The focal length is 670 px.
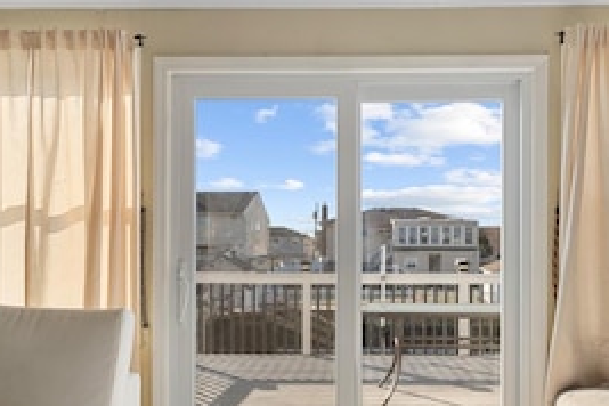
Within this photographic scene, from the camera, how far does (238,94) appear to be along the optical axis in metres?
3.55

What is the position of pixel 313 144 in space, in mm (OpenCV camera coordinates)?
(58, -289, 3499)

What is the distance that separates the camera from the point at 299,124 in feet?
11.5

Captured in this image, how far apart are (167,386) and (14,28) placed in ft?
6.37

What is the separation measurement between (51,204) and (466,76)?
2.14 meters

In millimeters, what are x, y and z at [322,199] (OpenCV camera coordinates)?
(103, -10, 3471)

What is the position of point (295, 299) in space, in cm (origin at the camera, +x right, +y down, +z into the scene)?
(-4, 51, 347)

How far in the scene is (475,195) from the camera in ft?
11.3

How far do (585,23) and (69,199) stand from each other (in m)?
2.64

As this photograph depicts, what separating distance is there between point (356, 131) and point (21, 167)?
165cm

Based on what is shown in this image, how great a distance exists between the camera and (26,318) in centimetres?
294

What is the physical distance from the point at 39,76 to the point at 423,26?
1880mm

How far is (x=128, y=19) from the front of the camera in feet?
11.7

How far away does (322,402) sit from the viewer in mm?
3410

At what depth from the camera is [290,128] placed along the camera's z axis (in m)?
3.52

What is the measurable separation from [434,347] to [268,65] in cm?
167

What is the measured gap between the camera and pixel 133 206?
3348 millimetres

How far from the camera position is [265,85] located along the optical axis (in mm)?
3538
